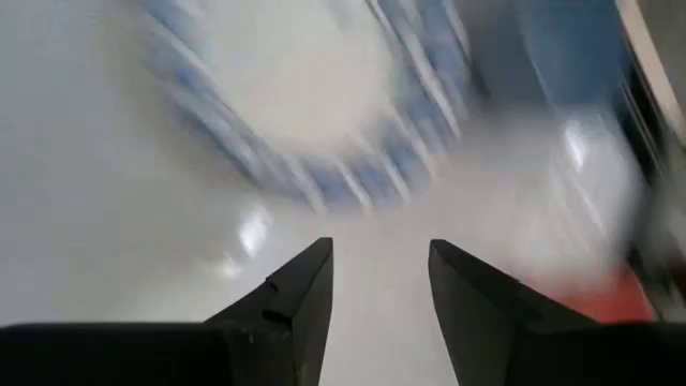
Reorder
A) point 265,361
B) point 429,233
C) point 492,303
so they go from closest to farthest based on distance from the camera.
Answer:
point 265,361, point 492,303, point 429,233

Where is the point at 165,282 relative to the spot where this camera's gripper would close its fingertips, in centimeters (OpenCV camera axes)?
(-11.9, 3.4, 9.7)

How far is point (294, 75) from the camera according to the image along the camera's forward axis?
0.228 meters

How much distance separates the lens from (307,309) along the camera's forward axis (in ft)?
0.223

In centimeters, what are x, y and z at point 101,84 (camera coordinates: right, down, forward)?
(-13.3, -6.0, 18.6)

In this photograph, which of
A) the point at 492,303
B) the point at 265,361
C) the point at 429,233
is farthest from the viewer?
the point at 429,233

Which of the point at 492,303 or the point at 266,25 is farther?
the point at 266,25

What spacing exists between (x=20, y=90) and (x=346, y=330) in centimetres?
24.9

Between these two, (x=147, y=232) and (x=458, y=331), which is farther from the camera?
(x=147, y=232)

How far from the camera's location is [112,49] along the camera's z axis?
7.43 inches

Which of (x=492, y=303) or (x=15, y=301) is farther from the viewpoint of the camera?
(x=15, y=301)

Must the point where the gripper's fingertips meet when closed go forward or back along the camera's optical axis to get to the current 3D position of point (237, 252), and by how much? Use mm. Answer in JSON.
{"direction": "forward", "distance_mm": 122}

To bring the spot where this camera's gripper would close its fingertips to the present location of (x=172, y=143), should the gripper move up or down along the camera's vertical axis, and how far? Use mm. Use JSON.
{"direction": "up", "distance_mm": 50}

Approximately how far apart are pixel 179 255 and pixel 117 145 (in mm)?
72

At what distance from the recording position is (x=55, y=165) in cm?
17.7

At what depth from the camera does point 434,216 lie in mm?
337

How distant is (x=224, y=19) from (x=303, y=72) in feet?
0.184

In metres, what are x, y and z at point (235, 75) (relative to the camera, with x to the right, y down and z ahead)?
(-0.068, -0.072, 0.210)

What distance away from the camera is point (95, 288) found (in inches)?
7.34

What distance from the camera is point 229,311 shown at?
6.2 centimetres

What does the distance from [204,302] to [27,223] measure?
99 millimetres

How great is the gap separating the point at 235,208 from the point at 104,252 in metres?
0.076

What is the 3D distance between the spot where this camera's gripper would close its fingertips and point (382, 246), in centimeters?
19.5

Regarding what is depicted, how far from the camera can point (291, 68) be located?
0.744 ft

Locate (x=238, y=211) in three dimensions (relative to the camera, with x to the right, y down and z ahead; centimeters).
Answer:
(-7.3, 1.1, 23.3)

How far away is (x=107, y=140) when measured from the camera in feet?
0.621

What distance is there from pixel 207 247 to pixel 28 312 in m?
0.089
